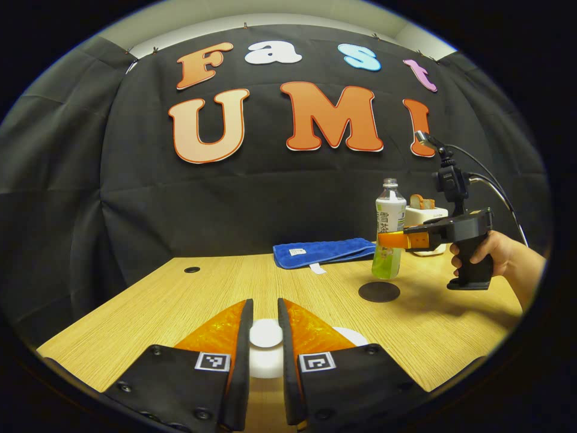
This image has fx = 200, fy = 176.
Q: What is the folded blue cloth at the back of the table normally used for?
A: It is normally used for drying or wiping things.
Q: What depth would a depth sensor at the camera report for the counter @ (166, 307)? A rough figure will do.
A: Looking through the camera, the counter @ (166, 307) is about 0.31 m away.
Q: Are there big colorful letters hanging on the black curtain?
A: Yes, there are.
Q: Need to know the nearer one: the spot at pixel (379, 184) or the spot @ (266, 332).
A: Of the spot at pixel (379, 184) and the spot @ (266, 332), the camera is closer to the spot @ (266, 332).
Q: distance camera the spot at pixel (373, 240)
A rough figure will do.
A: The estimated depth of the spot at pixel (373, 240) from the camera is 0.70 m.
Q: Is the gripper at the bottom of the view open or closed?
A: It is slightly open, with a narrow gap between its two orange fingers.
